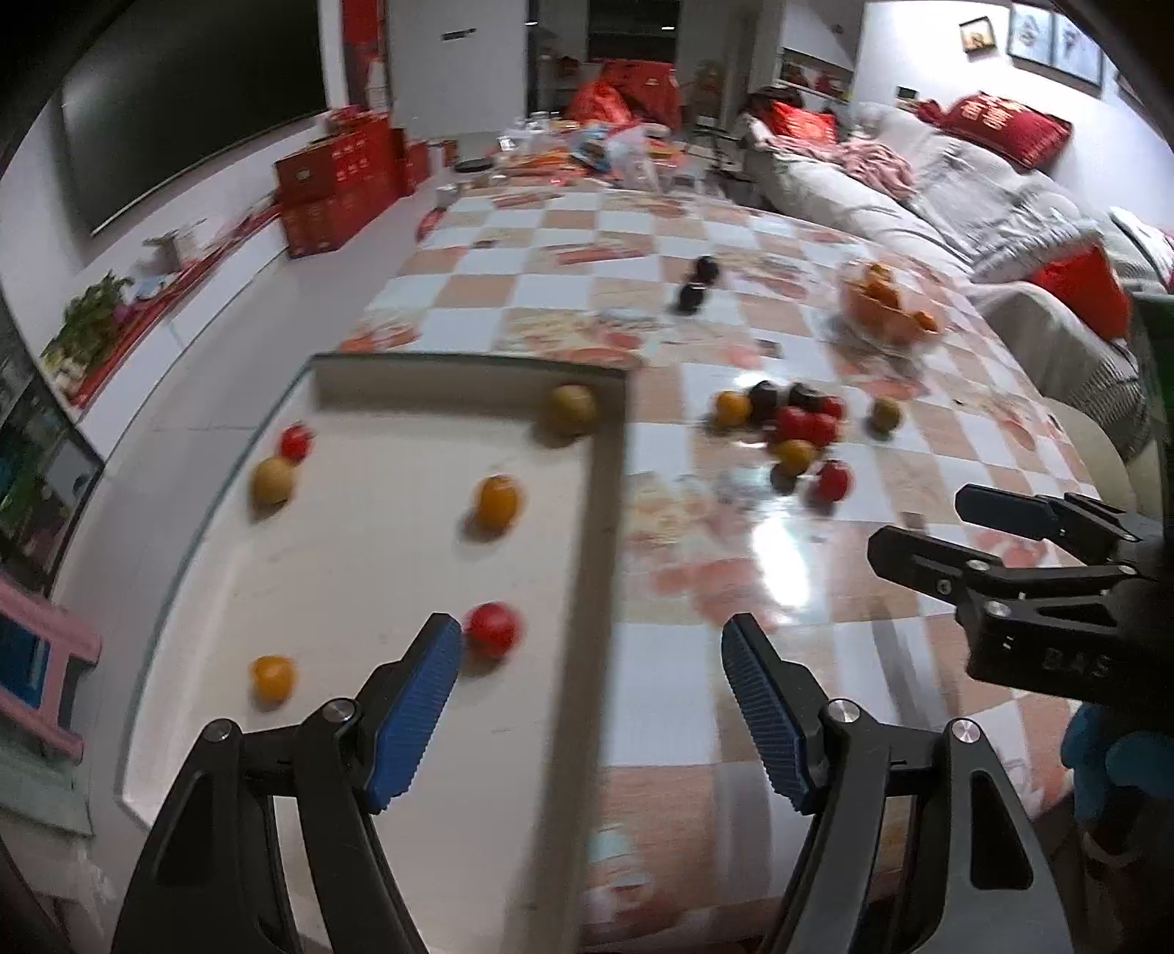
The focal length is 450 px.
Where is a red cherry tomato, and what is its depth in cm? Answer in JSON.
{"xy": [495, 627], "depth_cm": 16.4}
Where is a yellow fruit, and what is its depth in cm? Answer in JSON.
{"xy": [271, 485], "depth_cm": 20.2}
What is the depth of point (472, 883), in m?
0.119
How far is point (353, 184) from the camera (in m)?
1.597
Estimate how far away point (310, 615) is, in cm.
17.8
